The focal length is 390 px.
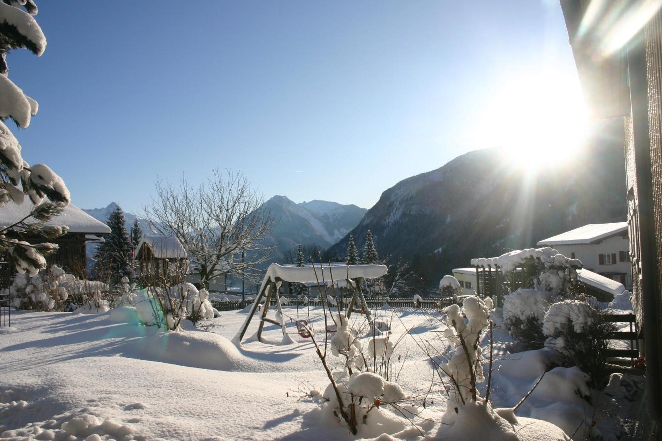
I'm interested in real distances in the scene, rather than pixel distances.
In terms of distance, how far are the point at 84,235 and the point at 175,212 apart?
522cm

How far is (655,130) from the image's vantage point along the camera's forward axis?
2965mm

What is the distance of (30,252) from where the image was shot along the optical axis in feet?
17.2

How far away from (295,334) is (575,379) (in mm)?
7760

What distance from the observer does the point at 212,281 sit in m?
25.3

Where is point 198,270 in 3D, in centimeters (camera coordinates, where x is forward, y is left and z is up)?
(2331, 804, -302)

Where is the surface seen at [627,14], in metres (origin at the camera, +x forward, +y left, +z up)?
(3.42, -2.63, 1.83)

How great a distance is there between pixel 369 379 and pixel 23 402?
357 centimetres

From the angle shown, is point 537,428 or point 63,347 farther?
point 63,347

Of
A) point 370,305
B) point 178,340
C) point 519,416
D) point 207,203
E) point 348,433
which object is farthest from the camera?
point 207,203

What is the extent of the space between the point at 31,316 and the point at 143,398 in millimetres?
11635

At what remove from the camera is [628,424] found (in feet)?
13.3

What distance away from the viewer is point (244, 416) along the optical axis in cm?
357

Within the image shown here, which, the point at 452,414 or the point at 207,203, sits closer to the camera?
the point at 452,414

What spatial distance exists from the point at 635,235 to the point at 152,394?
6.98 meters

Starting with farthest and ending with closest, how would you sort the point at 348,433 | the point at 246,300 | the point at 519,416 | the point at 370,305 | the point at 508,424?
the point at 246,300
the point at 370,305
the point at 519,416
the point at 348,433
the point at 508,424

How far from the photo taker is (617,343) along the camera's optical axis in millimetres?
7176

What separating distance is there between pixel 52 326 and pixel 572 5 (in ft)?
43.5

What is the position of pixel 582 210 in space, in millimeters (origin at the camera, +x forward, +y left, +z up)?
(61375, -40072, 1528)

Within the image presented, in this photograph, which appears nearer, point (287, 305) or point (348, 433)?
point (348, 433)

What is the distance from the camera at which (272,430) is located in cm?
315

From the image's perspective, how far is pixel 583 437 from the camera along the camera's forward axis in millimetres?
3623

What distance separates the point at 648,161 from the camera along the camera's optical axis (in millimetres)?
3756
